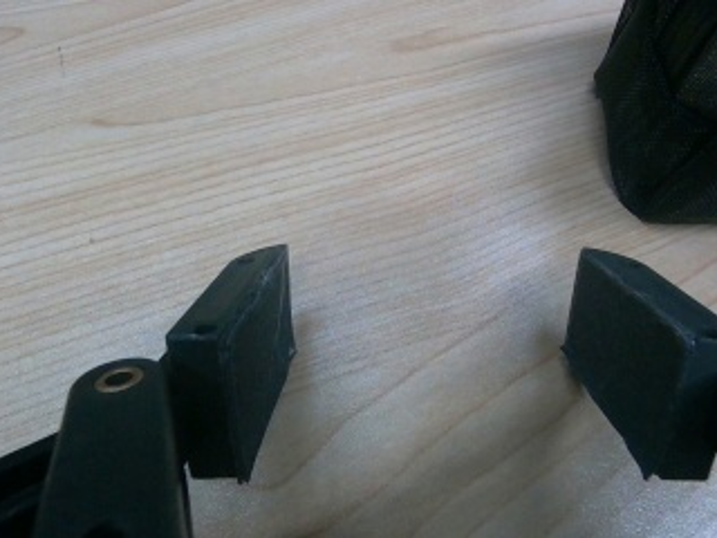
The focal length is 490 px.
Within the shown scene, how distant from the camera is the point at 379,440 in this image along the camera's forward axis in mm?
99

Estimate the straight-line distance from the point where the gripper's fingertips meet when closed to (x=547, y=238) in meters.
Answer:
0.035

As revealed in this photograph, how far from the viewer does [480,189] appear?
0.127m

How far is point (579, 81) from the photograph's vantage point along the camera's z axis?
5.65 inches

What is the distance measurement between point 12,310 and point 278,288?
71 mm

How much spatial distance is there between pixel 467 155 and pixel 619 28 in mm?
53

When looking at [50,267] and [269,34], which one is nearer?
[50,267]

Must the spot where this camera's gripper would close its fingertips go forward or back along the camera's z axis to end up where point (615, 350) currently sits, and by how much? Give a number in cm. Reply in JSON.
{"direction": "back", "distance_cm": 3.9}

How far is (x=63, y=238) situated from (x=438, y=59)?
0.383 ft

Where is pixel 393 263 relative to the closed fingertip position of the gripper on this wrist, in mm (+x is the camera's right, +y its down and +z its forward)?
(-8, -9, 5)

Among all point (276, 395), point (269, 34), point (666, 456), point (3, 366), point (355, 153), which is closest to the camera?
point (666, 456)

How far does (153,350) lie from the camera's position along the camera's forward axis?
110 mm

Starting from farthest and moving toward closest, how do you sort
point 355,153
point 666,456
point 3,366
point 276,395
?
point 355,153 > point 3,366 > point 276,395 > point 666,456

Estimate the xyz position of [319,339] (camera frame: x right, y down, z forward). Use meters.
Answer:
(-0.009, 0.016, 0.110)

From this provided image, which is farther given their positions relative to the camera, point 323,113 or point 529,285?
point 323,113

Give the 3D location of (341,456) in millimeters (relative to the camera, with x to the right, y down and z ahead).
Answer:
(-3, 38, 98)

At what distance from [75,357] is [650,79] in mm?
141

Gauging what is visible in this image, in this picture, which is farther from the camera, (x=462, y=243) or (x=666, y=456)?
(x=462, y=243)

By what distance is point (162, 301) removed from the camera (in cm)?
11.6

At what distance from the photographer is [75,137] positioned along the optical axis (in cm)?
14.1

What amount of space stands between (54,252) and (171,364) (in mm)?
79

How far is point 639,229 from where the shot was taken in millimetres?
119

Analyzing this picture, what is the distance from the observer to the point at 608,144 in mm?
130

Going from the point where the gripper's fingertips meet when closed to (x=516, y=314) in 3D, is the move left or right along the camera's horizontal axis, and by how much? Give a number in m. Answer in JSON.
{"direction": "right", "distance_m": 0.020}

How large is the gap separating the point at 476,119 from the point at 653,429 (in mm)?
99

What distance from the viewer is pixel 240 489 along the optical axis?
0.097 metres

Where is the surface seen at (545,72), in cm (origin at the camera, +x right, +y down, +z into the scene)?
(5.8, -6.0, 14.6)
